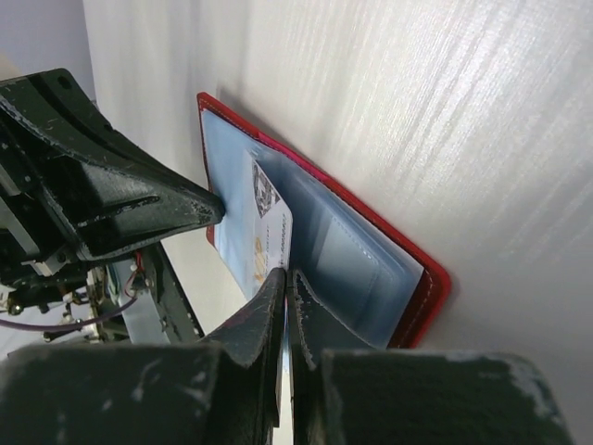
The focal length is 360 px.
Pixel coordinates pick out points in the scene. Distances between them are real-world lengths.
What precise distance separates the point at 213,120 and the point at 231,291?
118 mm

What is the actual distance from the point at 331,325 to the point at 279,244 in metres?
0.066

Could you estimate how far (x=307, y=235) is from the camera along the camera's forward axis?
0.143 m

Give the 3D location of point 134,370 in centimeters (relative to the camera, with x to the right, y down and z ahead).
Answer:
(-1.5, 1.3, 3.2)

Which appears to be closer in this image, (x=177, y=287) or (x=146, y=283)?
(x=177, y=287)

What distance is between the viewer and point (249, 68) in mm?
166

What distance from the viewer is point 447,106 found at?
0.297ft

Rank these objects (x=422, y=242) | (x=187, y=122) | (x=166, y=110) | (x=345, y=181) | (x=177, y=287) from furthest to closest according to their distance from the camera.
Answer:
(x=177, y=287) → (x=166, y=110) → (x=187, y=122) → (x=345, y=181) → (x=422, y=242)

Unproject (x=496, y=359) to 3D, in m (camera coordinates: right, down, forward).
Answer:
(0.019, 0.013, 0.034)

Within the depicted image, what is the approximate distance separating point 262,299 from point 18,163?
15.9 centimetres

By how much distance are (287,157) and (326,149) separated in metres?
0.022

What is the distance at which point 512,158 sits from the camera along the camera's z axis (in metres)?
0.080

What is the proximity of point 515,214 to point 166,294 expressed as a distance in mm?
402

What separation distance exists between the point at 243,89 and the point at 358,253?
0.104 m

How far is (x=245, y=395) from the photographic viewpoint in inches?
1.77

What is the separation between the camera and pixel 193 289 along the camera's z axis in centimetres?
33.2

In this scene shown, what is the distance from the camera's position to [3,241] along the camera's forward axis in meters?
0.204

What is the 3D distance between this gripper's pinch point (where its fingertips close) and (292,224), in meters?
0.021

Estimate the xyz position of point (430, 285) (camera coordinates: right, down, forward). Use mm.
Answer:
(38, 17, 104)

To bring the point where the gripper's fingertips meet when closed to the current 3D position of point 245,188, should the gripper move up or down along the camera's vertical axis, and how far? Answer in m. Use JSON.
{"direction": "up", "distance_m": 0.038}

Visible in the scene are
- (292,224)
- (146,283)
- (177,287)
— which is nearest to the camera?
(292,224)

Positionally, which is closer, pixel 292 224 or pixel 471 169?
pixel 471 169

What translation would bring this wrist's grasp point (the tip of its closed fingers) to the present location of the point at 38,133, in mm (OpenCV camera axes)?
(-122, -65, 26)

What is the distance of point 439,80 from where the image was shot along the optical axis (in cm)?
9.1

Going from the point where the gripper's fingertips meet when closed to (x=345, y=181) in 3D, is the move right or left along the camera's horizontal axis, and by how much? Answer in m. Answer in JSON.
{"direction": "right", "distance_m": 0.021}

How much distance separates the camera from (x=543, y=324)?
82 mm

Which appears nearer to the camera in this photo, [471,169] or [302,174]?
[471,169]
